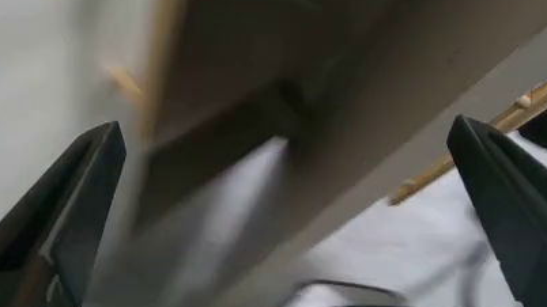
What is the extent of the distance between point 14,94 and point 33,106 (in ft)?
0.055

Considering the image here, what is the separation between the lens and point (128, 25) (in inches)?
8.62

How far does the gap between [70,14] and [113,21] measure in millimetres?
26

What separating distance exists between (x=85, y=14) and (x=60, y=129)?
3.16 inches

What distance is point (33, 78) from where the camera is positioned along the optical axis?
19.6cm

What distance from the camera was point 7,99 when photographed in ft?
0.633

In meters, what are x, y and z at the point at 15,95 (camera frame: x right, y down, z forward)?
(-0.117, -0.026, 0.195)

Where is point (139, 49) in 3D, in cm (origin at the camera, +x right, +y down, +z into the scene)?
(-7.4, -5.7, 24.2)

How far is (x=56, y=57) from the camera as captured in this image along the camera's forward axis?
198 millimetres

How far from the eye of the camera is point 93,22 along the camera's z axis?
0.652 feet

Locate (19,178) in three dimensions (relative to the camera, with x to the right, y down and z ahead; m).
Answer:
(-0.146, 0.014, 0.247)

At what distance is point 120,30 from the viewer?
0.217 metres

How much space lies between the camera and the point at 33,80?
196mm

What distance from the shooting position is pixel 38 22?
0.569 feet

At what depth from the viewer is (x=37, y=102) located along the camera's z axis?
0.690ft
